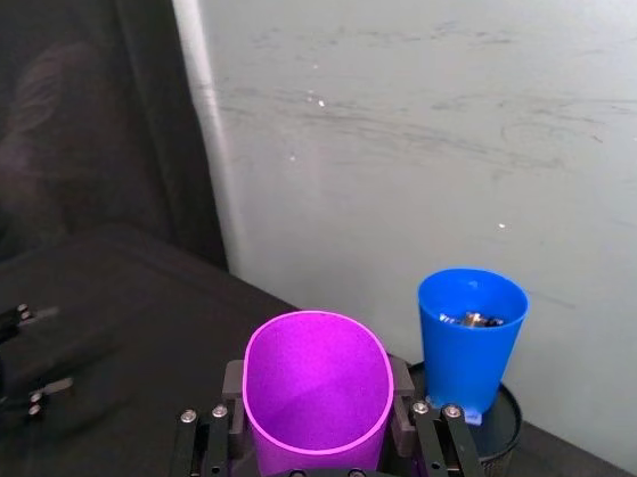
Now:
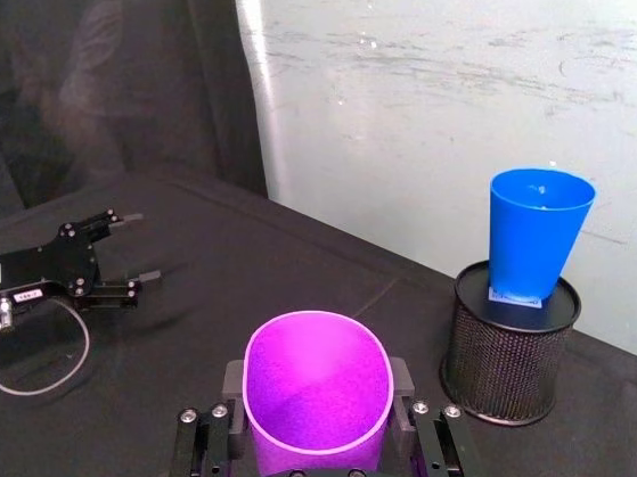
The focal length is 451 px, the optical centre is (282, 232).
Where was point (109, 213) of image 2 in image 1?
[21, 309]
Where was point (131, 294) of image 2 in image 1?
[35, 409]
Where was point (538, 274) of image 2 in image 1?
[476, 385]
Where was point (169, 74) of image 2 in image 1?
[113, 133]
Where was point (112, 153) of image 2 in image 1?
[52, 215]
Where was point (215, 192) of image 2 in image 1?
[160, 259]
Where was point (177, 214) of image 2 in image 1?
[116, 285]
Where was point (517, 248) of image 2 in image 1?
[450, 363]
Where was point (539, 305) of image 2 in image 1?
[479, 421]
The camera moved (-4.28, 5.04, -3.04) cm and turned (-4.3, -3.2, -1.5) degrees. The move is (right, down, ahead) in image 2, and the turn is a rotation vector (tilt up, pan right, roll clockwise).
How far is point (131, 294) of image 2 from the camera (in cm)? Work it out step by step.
Match in image 1: (35, 409)
Lens distortion: small
Corrected for the turn = (35, 409) rotated by (4.3, 3.2, 1.5) degrees = (69, 361)
Disparity in y = 361 - 294 = 67 px
Pixels from centre = 361 - 232 = 129 px
Depth = (focal length × move down - pixels from centre × move ahead) / disparity = (451 × 5.04 - 129 × (-3.04)) / 67 = (2273.04 - (-392.16)) / 67 = 2665.2 / 67 = 39.8 cm
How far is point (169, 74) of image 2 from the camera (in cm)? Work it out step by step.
Match in image 1: (113, 133)
Lens distortion: small
Corrected for the turn = (113, 133) rotated by (4.3, 3.2, 1.5) degrees = (141, 95)
Disparity in x = 141 - 169 = -28 px
Pixels from centre = 141 - 282 = -141 px
Depth = (focal length × move right - pixels from centre × move ahead) / disparity = (451 × (-4.28) - (-141) × (-3.04)) / (-28) = (-1930.28 - 428.64) / (-28) = -2358.92 / (-28) = 84.2 cm
